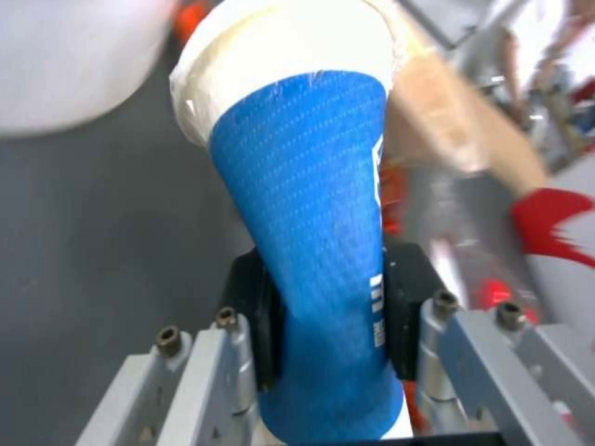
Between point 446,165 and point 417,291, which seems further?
point 446,165

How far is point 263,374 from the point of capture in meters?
0.10

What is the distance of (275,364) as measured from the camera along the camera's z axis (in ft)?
0.33

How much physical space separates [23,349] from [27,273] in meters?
0.03

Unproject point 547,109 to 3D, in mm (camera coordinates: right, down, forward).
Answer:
(1166, -406, 1387)

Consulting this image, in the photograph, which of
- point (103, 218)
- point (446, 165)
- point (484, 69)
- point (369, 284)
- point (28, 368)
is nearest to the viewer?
point (369, 284)

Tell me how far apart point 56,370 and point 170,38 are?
185 mm

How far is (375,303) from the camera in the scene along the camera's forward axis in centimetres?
9.7

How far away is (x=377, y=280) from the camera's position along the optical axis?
0.10 m

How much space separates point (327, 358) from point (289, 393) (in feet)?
0.05

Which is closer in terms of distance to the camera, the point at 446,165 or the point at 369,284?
the point at 369,284

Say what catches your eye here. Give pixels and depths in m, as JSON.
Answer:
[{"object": "cup", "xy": [310, 205], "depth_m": 0.092}]

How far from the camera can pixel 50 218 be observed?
0.14m

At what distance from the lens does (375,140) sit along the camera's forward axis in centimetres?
9.8

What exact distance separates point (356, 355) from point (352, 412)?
1.4cm

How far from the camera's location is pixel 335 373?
9.6cm

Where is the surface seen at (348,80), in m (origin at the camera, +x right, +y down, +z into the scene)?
(0.016, -0.033, 0.091)

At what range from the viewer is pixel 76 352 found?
0.13m
